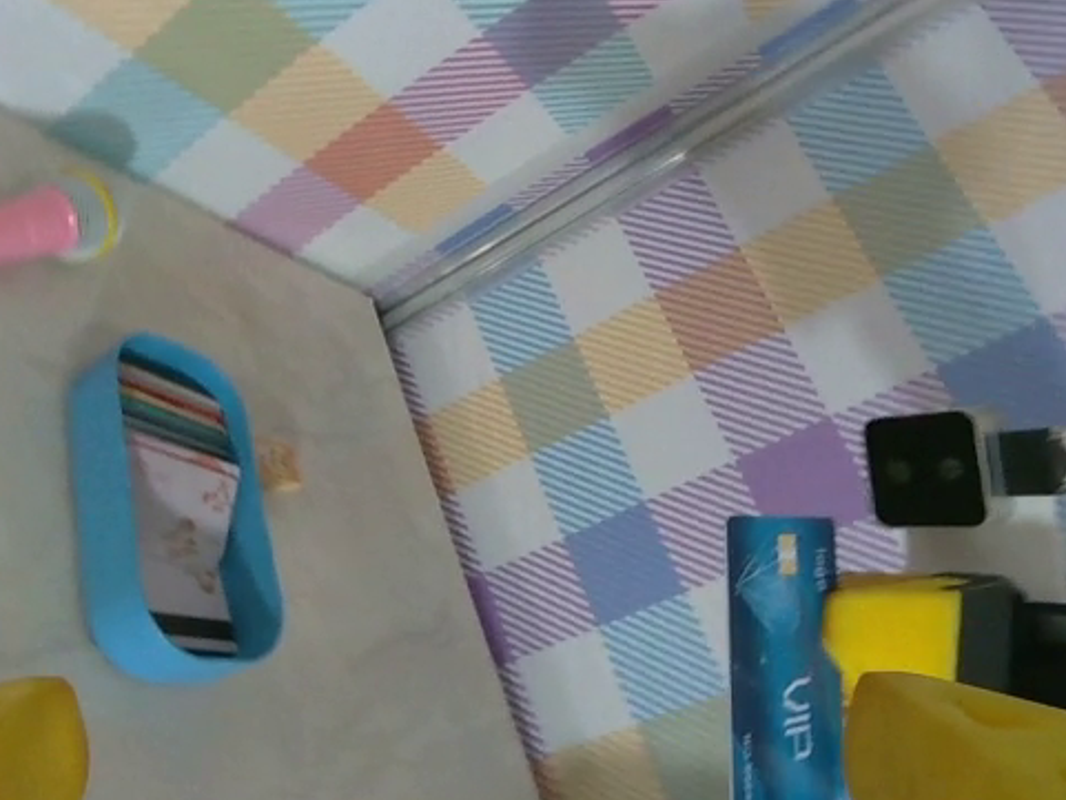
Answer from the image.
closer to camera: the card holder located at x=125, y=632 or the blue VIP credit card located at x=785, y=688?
blue VIP credit card

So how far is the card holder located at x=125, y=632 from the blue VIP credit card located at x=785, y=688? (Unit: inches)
11.8

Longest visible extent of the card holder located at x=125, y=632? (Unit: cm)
19.1

